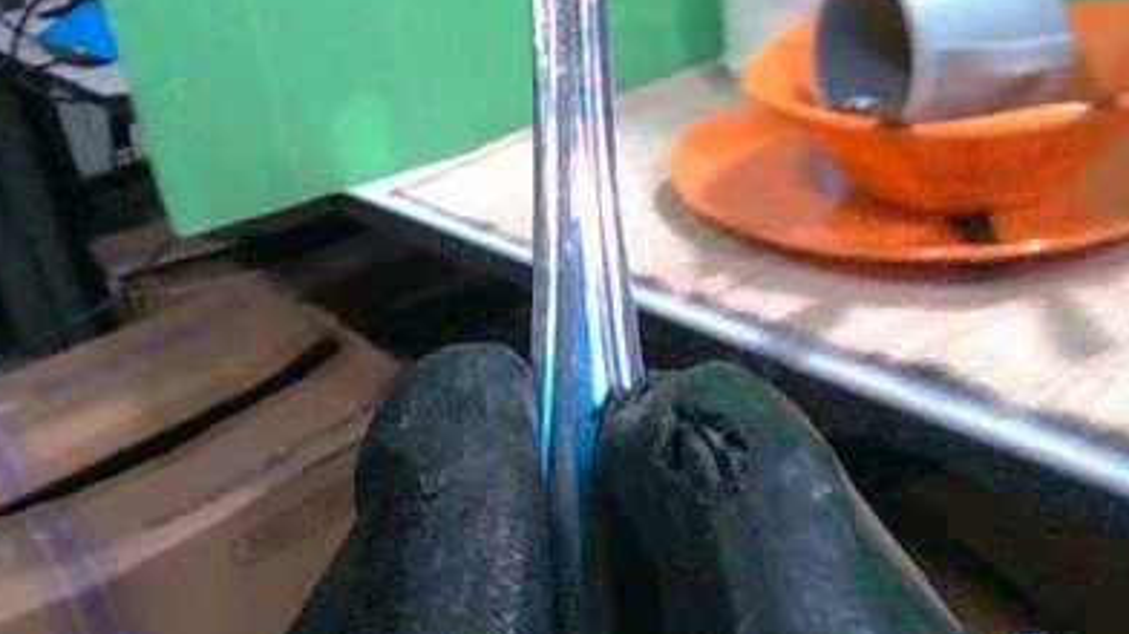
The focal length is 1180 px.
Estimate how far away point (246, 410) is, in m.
0.794
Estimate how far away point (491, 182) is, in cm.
61.9
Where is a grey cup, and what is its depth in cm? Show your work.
Position in the image: (966, 38)
Endpoints: (817, 49), (1073, 33)
Size in pixels = sqrt((1073 - 817)^2 + (49 - 33)^2) = 256 px
Physical size: about 10.1 cm
Depth = focal length * physical size / size in pixels = 1180 * 10.1 / 256 = 46.6 cm
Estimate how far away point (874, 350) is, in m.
0.400
